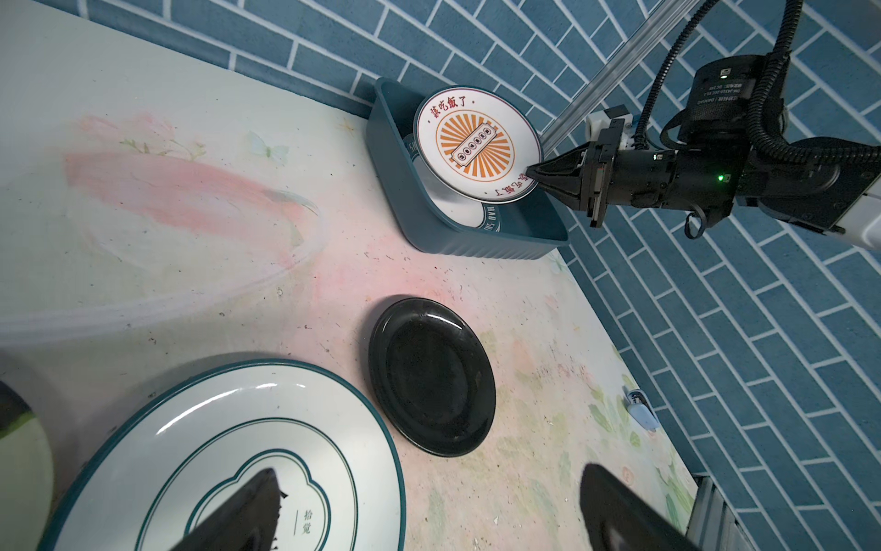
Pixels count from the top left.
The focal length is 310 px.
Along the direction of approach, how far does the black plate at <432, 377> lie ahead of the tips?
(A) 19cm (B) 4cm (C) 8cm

(A)

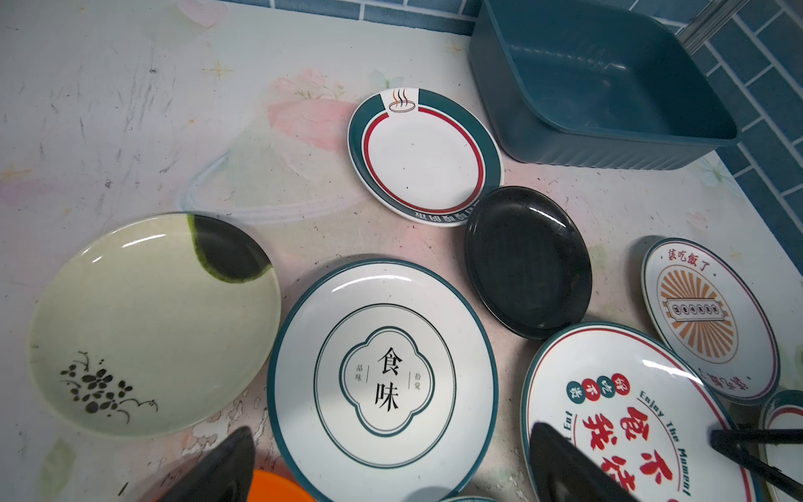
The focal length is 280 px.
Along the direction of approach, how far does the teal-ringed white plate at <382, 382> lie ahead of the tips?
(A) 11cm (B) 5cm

(A)

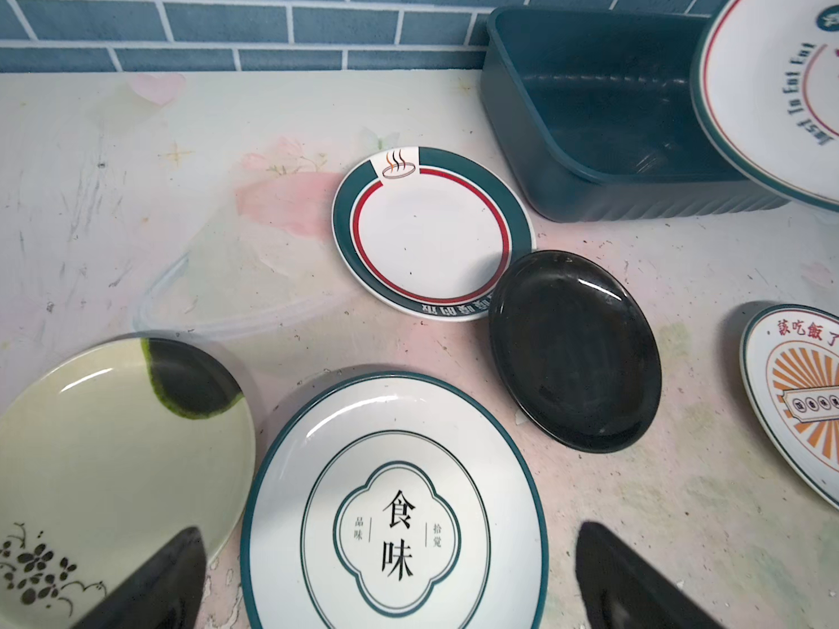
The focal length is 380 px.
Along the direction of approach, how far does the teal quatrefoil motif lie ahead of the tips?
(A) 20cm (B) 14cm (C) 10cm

(C)

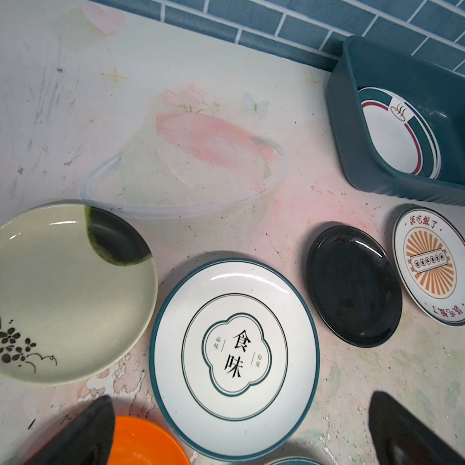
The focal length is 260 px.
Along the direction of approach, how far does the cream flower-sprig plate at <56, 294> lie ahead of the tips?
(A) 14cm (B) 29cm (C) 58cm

(A)

